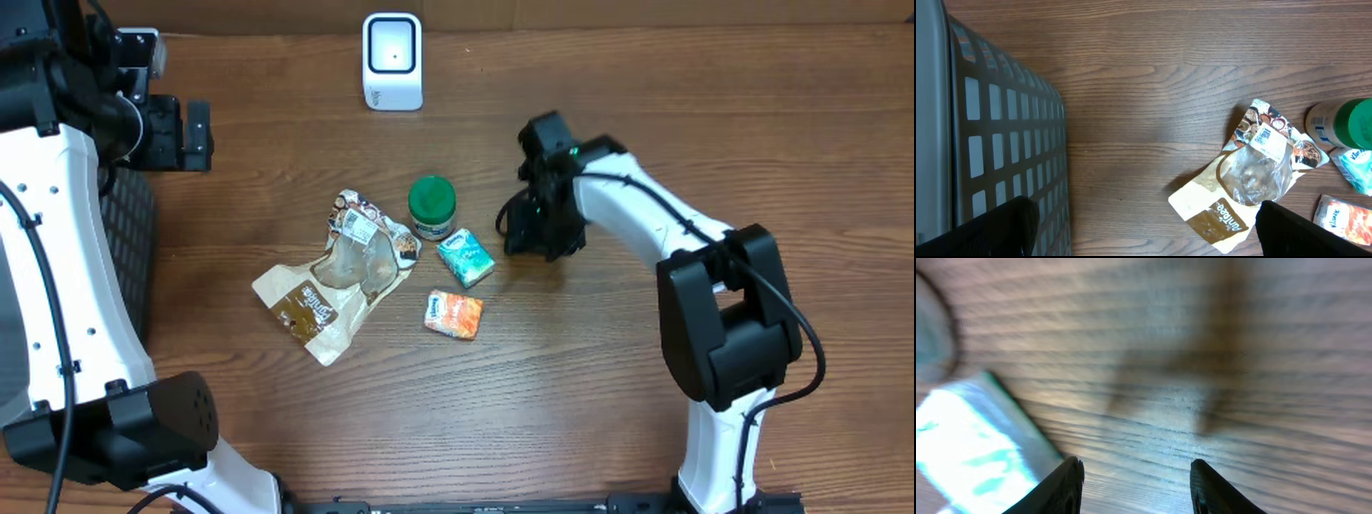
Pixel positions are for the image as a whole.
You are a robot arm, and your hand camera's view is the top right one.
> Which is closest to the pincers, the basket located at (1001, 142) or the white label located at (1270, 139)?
the basket
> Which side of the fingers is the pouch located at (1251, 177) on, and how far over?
6.1 inches right
